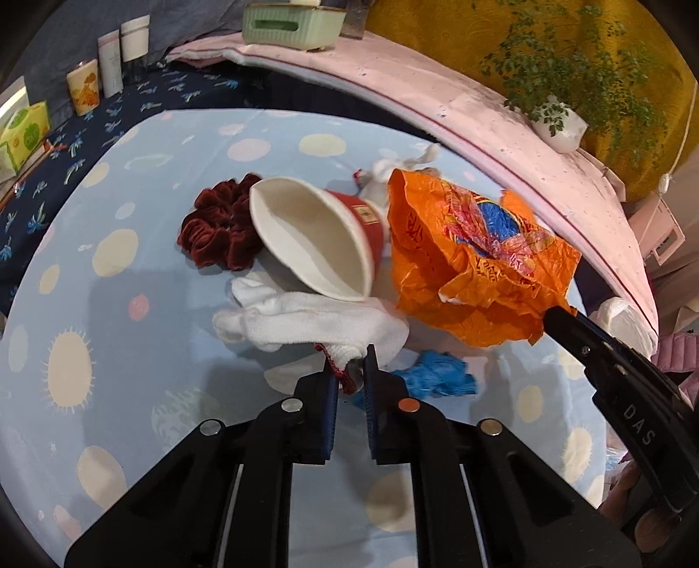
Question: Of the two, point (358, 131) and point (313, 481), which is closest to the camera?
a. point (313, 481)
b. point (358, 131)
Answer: a

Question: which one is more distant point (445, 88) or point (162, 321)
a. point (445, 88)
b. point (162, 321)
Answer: a

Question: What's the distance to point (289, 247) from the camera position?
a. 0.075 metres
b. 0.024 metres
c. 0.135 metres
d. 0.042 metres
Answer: c

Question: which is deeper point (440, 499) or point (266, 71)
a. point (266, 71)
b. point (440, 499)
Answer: a

